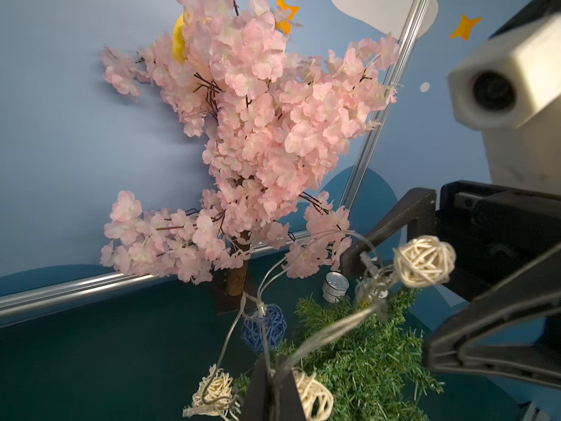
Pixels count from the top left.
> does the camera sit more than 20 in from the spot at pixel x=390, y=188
yes
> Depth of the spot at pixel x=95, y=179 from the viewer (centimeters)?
45.4 cm from the camera.
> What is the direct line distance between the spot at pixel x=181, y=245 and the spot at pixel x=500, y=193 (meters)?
My estimate is 0.330 m.
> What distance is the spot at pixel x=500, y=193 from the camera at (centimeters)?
Somewhere near 14.5 cm.
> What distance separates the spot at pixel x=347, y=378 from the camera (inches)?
Its depth is about 10.4 in.
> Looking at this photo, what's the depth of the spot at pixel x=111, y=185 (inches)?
It's 18.7 in away.
